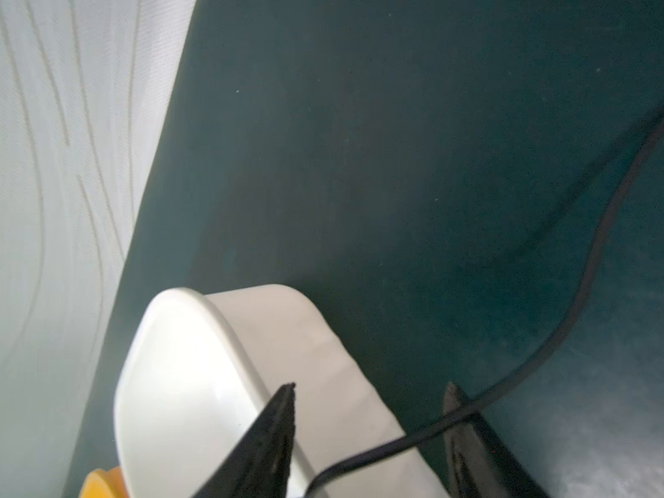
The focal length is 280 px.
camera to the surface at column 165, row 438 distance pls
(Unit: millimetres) 209 millimetres
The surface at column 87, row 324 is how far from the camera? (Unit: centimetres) 40.8 centimetres
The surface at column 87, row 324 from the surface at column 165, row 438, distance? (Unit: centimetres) 28.3 centimetres
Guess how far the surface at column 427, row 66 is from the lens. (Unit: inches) 4.6 inches
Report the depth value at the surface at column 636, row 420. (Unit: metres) 0.085 metres
